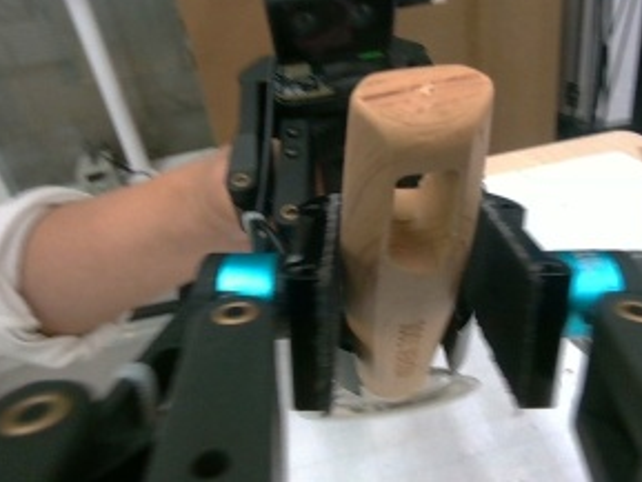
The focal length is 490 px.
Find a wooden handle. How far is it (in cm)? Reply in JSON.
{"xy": [418, 107], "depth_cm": 7.1}
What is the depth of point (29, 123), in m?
2.403
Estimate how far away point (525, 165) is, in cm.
62.9
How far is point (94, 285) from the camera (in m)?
0.294
